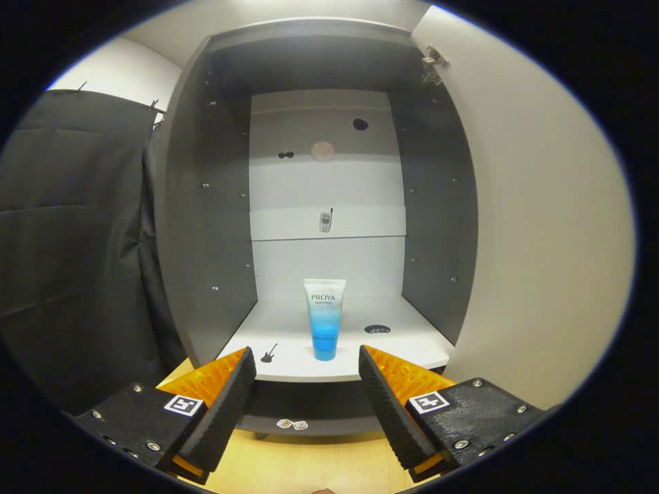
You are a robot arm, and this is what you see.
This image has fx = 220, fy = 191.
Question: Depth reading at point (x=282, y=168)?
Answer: 0.481 metres

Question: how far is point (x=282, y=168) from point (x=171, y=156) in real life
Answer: 0.317 metres

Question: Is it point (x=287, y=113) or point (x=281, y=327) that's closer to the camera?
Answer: point (x=281, y=327)

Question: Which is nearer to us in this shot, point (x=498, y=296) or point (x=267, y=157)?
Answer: point (x=498, y=296)

